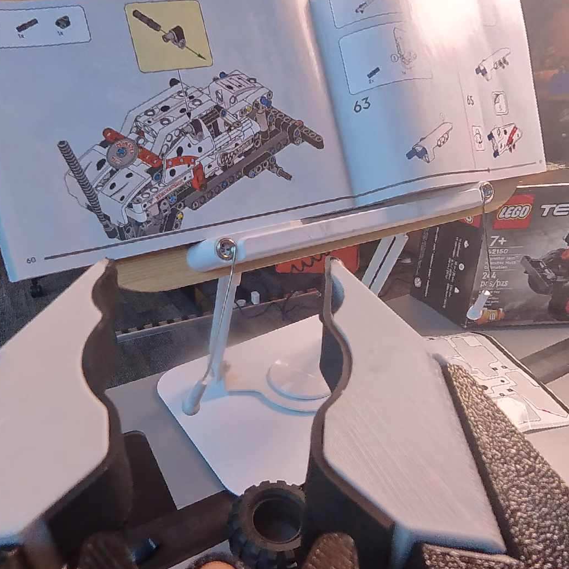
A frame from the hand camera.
Comparing the spot at column 543, row 188 and the open white instruction booklet at column 159, row 127, the more distant object is the spot at column 543, row 188.
Comparing the spot at column 122, row 212 and the spot at column 263, row 459, the more distant object is the spot at column 263, row 459.
Comparing the spot at column 562, row 462 and the spot at column 532, row 39, the more distant object is the spot at column 532, row 39.
The open white instruction booklet at column 159, row 127 and the spot at column 562, row 462 sit about 0.33 m from each other.
The spot at column 182, row 522 is at a depth of 0.26 m.
